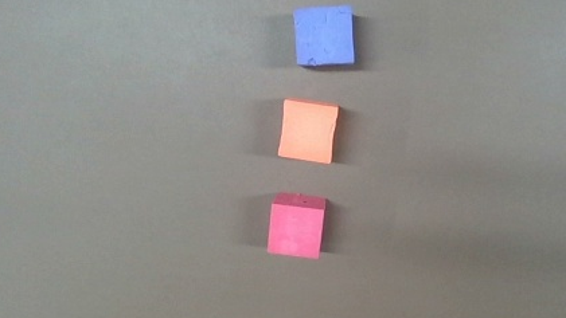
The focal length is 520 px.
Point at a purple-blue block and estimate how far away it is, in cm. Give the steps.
Location: (323, 28)
Opposite edges: (322, 6), (325, 65)
Apparent size = sqrt((325 - 322)**2 + (65 - 6)**2) = 59 px
Actual size ~ 6.1 cm
Distance = focal length * actual size / apparent size = 520 * 6.1 / 59 = 53.8 cm
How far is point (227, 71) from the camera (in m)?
0.62
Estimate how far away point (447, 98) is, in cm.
62.4
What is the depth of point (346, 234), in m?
0.66
